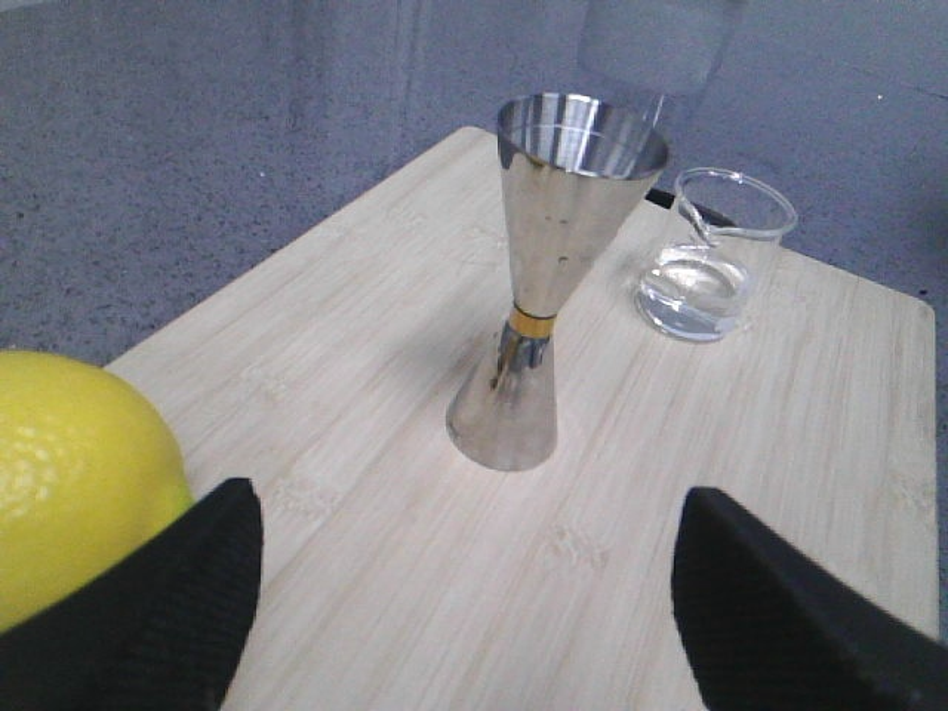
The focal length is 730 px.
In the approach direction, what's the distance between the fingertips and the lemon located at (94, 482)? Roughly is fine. Approximately 4 centimeters.
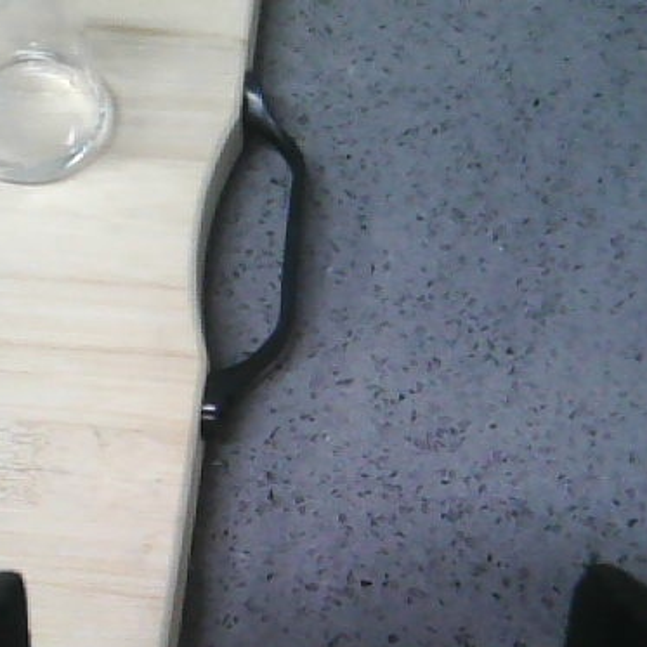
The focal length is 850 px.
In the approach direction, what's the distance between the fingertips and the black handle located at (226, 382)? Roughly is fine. Approximately 11 centimeters.
